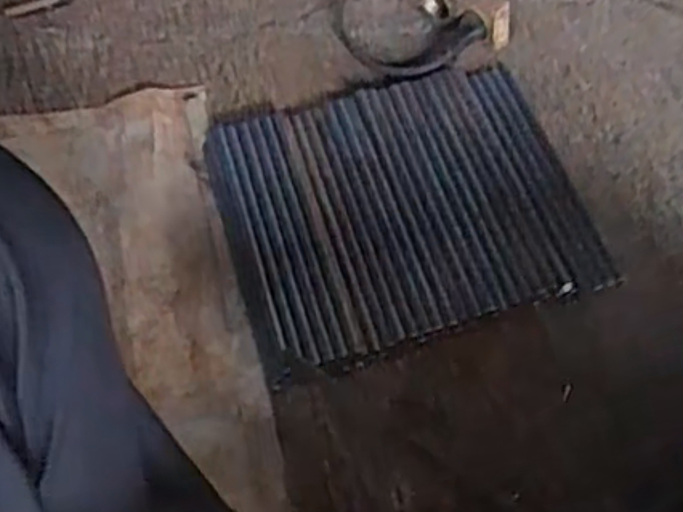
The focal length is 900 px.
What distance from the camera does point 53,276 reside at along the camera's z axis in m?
0.34

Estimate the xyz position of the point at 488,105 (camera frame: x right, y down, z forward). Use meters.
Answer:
(0.146, -0.145, 0.916)

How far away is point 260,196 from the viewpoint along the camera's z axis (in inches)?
35.37

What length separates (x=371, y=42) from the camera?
3.475ft

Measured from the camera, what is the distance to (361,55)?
1.05 metres

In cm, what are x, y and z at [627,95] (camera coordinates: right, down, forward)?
(29.7, -16.2, 95.4)

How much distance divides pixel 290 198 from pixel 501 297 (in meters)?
0.23

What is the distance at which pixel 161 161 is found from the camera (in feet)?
3.15

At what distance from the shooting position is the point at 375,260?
834mm

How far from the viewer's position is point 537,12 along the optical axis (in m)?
1.05

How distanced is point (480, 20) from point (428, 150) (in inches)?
7.16

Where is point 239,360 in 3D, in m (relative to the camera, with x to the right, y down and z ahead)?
(-0.091, 0.095, 0.800)

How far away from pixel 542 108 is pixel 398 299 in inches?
11.40

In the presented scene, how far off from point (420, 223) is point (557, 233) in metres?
0.13

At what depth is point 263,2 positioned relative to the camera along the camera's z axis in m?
1.10

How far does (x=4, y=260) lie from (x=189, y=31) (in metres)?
0.81

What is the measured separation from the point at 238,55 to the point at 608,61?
15.85 inches

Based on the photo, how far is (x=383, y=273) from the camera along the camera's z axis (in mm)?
826
